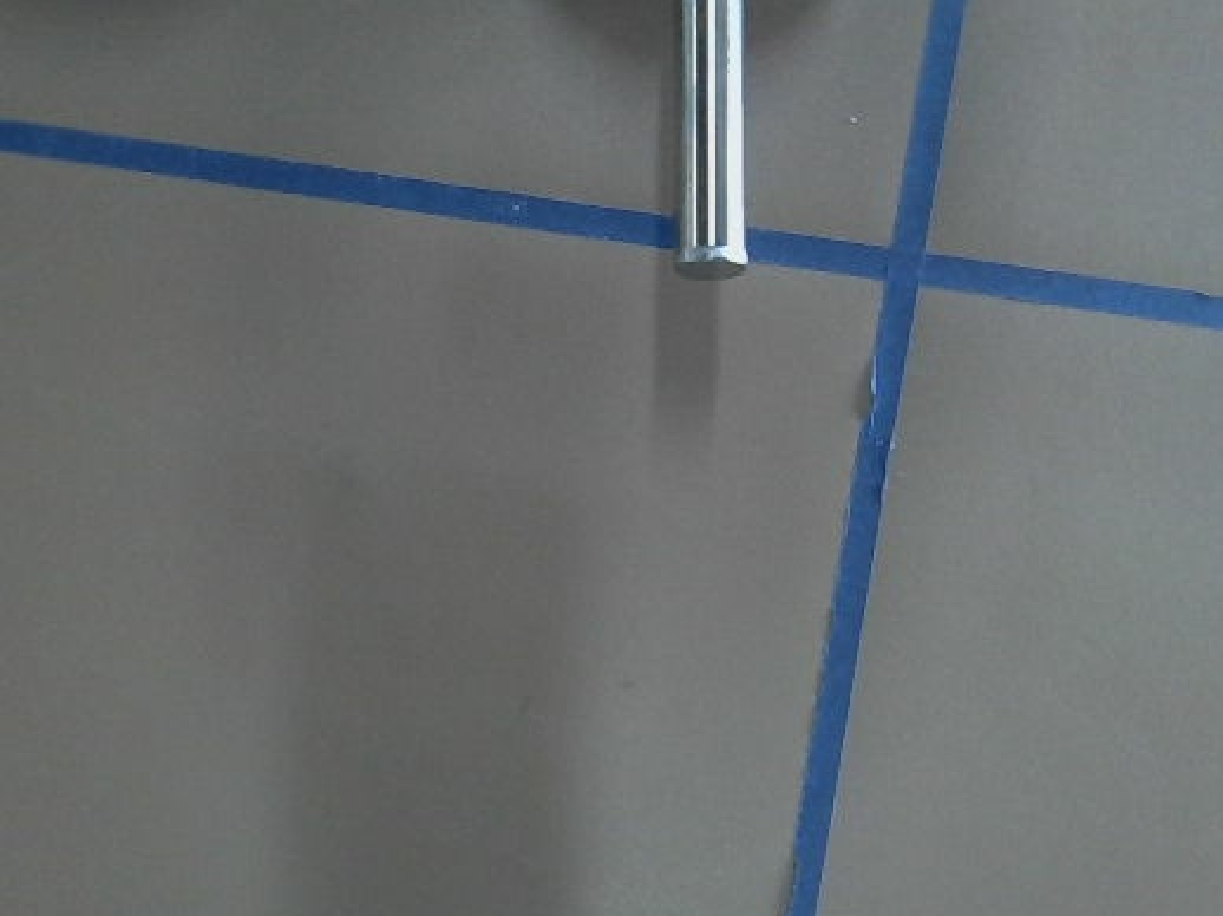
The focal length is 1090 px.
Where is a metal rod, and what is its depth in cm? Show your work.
Pixel: (707, 244)
Opposite edges: (683, 90), (742, 90)
Apparent size = 742 - 683 = 59 px
Real size ≈ 1.5 cm
Depth = focal length * real size / apparent size = 1090 * 1.5 / 59 = 27.7 cm
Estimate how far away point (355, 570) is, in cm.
34.0
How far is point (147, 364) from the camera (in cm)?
34.2
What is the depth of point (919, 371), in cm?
33.0
